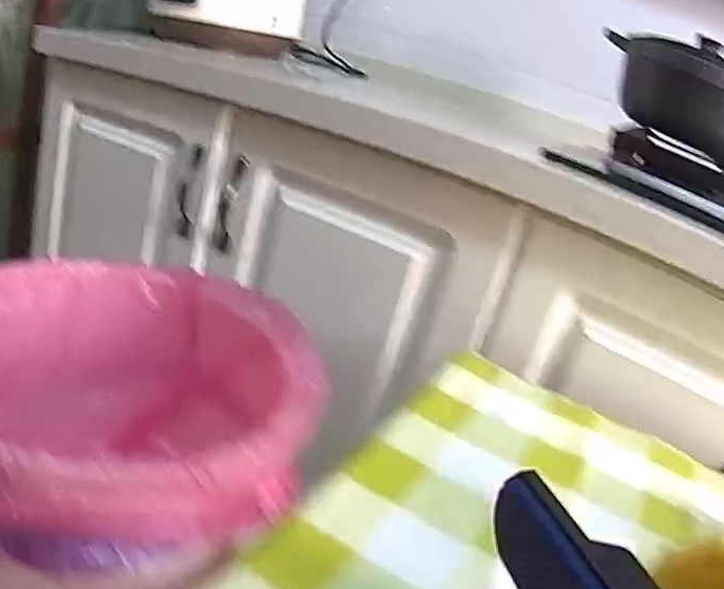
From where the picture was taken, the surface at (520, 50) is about 113.8 centimetres away.
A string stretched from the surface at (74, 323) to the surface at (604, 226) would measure 47.1 centimetres.
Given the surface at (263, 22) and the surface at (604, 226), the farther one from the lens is the surface at (263, 22).
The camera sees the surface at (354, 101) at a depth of 68.6 centimetres.
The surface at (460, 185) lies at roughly 66.8 centimetres from the camera.
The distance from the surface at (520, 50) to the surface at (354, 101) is 60.2 centimetres.
